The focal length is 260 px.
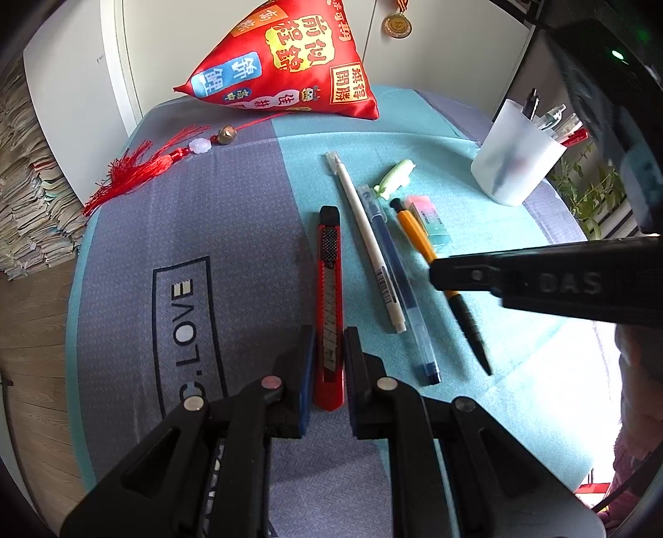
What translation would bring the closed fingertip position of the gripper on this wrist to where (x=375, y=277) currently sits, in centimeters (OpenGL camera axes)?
(2.6, 3.1, -1.9)

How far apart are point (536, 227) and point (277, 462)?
12.09 inches

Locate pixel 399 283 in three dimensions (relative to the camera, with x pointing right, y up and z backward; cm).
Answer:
(3.9, -0.8, -14.8)

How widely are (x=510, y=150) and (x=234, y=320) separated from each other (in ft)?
0.848

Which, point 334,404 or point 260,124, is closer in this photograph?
point 334,404

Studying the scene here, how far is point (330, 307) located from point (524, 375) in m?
0.143

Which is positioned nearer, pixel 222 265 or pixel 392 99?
pixel 222 265

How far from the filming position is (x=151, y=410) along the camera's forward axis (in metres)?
0.090

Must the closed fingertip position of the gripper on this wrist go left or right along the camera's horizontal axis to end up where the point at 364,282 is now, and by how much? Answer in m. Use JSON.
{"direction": "right", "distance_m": 0.019}

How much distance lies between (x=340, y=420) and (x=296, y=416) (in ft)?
0.160

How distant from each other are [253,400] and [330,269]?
0.086 metres

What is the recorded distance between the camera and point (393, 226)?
0.566ft

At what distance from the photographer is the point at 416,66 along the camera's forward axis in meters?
0.467

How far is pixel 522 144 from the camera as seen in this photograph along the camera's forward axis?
157mm

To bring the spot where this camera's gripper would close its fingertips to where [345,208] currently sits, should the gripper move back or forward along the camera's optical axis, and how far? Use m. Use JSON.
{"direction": "forward", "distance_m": 0.044}

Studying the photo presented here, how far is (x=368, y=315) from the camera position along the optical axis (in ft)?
0.449

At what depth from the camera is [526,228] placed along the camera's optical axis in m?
0.205

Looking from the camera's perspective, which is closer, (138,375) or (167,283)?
(138,375)

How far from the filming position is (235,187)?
170mm

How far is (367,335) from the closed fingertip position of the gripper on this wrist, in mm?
19

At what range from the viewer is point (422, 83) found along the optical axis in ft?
1.698

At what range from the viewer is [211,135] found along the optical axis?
0.662ft

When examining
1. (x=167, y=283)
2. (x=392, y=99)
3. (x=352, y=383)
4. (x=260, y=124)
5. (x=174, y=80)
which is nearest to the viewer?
(x=352, y=383)

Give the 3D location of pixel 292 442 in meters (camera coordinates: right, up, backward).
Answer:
(-0.019, -0.080, -0.098)

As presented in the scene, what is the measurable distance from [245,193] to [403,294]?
12.6 cm

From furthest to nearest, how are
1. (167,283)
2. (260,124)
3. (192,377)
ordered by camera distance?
1. (260,124)
2. (167,283)
3. (192,377)

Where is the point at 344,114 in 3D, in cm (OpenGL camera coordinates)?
(1.3, 17.4, -24.6)
